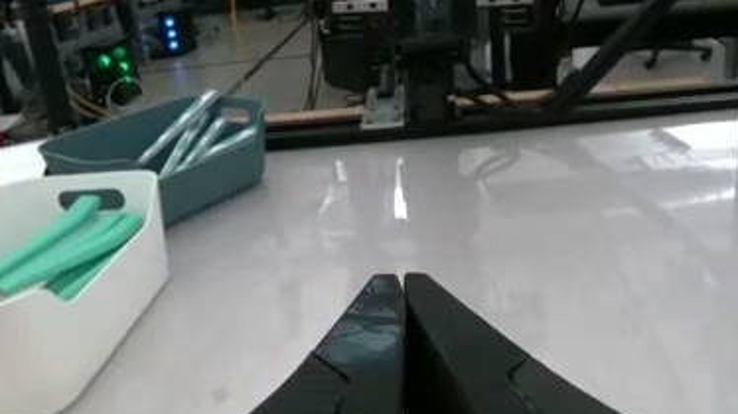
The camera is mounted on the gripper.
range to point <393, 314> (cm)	8.9
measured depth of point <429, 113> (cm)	73.7
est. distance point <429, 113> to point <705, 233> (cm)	34.0
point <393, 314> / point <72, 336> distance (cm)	33.1
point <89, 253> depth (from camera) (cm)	44.7
